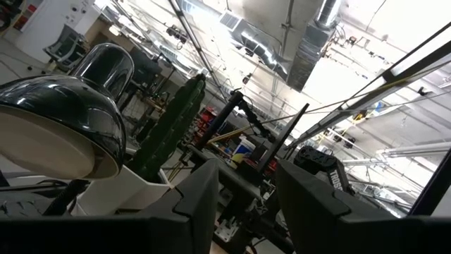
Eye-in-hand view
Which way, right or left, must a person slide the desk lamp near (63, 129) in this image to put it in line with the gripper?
Right.
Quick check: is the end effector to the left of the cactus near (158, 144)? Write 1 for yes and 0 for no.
0
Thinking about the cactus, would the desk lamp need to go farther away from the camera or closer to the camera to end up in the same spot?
Farther.
